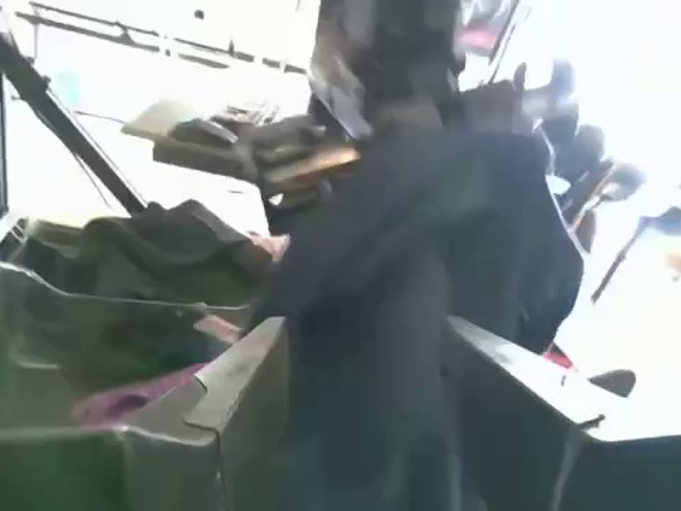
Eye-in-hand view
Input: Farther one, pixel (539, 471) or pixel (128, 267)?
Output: Pixel (128, 267).
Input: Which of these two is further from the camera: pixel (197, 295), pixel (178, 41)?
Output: Pixel (178, 41).
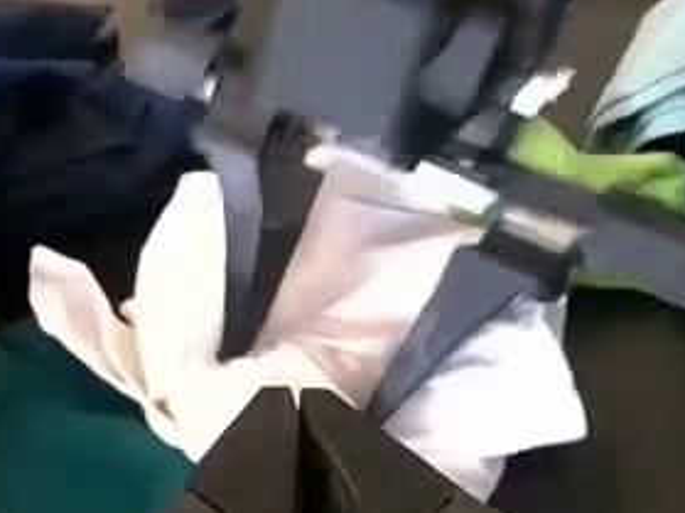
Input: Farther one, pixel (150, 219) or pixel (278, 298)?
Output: Pixel (150, 219).
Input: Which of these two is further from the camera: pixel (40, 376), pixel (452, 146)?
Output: Pixel (40, 376).
